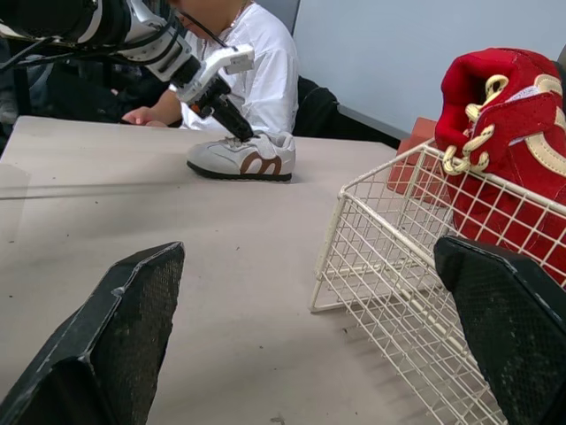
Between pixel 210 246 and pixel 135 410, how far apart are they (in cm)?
27.6

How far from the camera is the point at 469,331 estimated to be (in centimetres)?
8.6

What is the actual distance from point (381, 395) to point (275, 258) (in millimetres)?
157

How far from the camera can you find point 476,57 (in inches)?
8.07

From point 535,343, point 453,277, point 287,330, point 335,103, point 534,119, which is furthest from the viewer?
point 335,103

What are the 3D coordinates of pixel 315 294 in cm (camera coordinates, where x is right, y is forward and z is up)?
(2.6, 28.2, -6.4)

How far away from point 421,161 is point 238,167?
290mm

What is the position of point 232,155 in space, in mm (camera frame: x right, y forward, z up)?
(-71, 478, 83)

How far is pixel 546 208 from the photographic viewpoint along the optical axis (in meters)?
0.18

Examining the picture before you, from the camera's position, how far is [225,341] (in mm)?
243

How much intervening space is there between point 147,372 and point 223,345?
0.18m

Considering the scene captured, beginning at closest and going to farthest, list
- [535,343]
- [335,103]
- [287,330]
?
1. [535,343]
2. [287,330]
3. [335,103]

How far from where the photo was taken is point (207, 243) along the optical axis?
344 millimetres

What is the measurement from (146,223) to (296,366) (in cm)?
21.3

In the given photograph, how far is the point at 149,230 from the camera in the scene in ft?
1.13

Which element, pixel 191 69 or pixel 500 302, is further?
pixel 191 69

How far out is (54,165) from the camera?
0.43 metres

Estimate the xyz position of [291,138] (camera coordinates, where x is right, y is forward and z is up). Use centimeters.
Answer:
(1.2, 52.4, 11.7)

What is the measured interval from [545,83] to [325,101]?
90.1 centimetres

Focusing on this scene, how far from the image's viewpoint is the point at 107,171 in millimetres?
441

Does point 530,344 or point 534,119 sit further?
point 534,119

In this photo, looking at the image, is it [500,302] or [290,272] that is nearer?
[500,302]

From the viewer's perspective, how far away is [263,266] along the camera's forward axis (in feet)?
1.08
